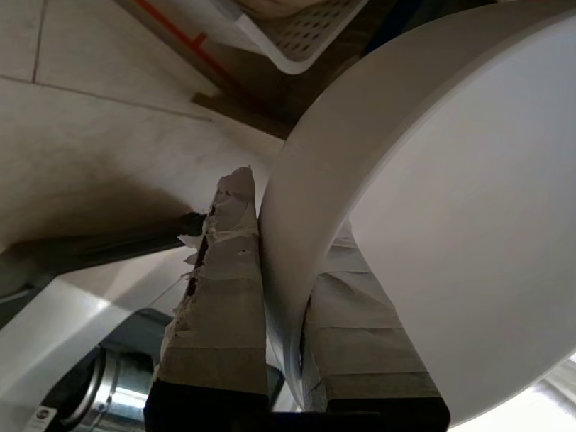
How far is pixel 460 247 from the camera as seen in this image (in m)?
0.150

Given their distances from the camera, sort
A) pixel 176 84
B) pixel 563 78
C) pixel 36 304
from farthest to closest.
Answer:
pixel 176 84, pixel 36 304, pixel 563 78

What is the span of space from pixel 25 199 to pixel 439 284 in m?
0.621

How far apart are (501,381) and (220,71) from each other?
52.1 centimetres

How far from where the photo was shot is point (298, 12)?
1.696 feet

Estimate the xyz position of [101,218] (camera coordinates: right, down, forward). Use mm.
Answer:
(-286, 3, 678)

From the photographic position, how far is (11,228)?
0.610m

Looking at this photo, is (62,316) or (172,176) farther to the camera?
(172,176)

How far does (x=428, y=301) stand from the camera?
0.150 metres

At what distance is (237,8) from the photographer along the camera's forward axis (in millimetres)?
405

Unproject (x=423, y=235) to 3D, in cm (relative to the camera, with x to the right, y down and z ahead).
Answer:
(4.2, 0.6, 15.0)

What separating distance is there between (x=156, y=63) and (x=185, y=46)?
0.385 feet

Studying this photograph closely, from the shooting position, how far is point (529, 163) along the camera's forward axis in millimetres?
138

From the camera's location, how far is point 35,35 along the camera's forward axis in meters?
0.549

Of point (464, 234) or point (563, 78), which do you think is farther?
point (464, 234)

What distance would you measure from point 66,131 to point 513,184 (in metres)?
0.609

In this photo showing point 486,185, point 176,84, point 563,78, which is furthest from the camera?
point 176,84

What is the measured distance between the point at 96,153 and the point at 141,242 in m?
0.228

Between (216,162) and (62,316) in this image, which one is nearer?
(62,316)

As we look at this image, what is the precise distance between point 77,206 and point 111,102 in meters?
0.160

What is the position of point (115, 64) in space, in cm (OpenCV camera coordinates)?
(-24.0, -21.1, 61.4)

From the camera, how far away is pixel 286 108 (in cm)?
61.7

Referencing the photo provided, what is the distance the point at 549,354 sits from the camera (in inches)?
5.62
